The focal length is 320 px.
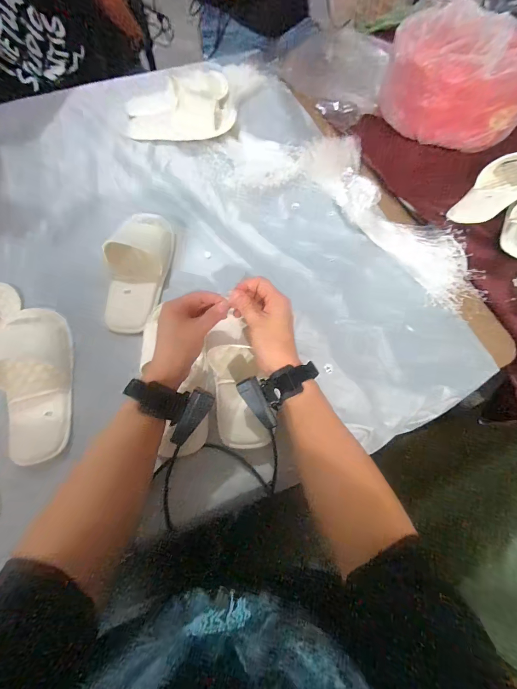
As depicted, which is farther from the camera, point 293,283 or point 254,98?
point 254,98

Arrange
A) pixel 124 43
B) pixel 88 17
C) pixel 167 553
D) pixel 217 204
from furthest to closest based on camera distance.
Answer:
pixel 124 43
pixel 88 17
pixel 217 204
pixel 167 553

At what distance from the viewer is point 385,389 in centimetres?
46.3

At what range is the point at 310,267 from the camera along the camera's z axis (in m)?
0.554

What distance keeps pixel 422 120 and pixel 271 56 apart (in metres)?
0.457

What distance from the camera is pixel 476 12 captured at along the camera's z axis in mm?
560

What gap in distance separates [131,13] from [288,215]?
951 millimetres

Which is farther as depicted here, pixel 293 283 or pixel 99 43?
pixel 99 43

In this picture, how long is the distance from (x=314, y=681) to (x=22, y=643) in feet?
0.879

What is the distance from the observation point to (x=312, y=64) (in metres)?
0.790

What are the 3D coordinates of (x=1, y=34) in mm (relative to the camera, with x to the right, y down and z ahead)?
(-567, -684, 695)

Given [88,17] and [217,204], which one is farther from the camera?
[88,17]

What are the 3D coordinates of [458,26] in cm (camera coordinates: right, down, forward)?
(36.4, -57.8, 57.4)

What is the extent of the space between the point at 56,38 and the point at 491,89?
1.001 metres

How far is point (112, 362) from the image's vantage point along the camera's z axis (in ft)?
1.645

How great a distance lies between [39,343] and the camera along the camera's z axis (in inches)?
18.75

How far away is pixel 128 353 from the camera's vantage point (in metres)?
0.515

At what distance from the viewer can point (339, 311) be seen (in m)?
0.516

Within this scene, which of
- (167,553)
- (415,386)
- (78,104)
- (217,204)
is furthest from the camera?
(78,104)

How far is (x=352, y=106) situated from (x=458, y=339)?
0.569 meters

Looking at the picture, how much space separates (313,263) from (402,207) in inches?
9.14

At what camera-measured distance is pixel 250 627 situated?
0.861ft

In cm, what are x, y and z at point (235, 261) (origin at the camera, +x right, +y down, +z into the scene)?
(-4.0, -14.6, 55.4)
